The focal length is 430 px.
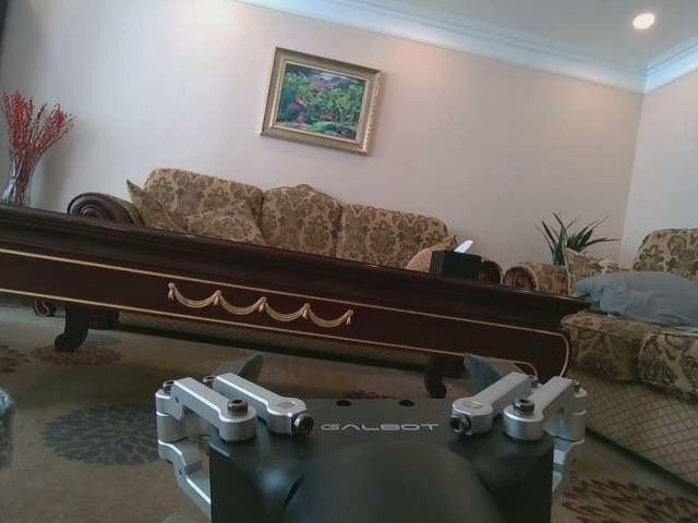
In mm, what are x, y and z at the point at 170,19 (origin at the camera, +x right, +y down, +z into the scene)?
(-1222, -1735, 2999)

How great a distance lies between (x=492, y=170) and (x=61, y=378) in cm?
303.9

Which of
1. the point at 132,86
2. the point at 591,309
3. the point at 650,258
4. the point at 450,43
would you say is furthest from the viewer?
the point at 450,43

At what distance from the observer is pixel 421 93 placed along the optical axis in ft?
10.616

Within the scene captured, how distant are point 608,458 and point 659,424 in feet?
0.673

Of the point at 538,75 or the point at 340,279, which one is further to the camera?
the point at 538,75

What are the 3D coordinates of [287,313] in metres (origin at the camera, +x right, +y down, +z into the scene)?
(-0.140, 0.123, 1.063)

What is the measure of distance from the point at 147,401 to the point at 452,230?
251.2 cm

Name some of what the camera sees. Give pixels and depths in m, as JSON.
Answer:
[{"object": "table", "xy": [272, 289], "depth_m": 1.054}]

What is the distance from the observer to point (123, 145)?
2.976m

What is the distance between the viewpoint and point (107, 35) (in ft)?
9.673

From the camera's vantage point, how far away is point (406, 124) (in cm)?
322.3

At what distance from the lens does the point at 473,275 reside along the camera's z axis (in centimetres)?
129.3

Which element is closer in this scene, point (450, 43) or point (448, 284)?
point (448, 284)

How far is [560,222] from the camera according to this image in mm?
3180

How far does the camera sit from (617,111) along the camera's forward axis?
3445 mm

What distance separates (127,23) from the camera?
116.68 inches

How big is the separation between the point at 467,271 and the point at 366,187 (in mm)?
2001
